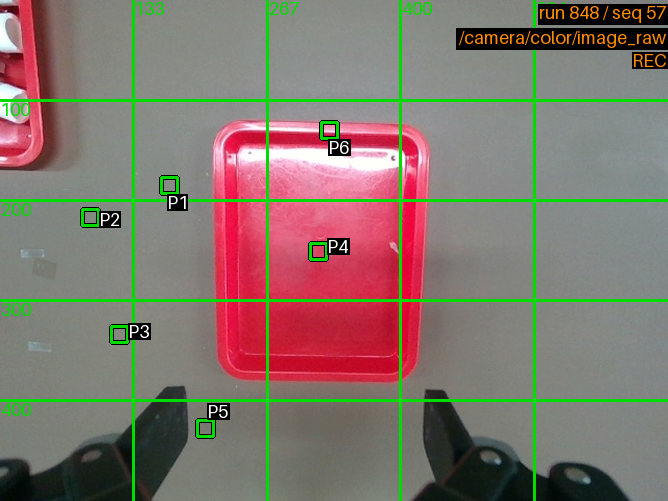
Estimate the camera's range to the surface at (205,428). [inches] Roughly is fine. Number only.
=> 23
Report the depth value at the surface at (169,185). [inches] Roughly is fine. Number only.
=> 21
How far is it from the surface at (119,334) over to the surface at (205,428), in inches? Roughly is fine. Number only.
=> 7
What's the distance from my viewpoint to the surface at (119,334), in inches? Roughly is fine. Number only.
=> 22
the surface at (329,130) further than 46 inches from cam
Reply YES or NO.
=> NO
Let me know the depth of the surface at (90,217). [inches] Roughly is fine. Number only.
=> 21
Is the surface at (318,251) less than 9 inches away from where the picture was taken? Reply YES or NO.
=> NO
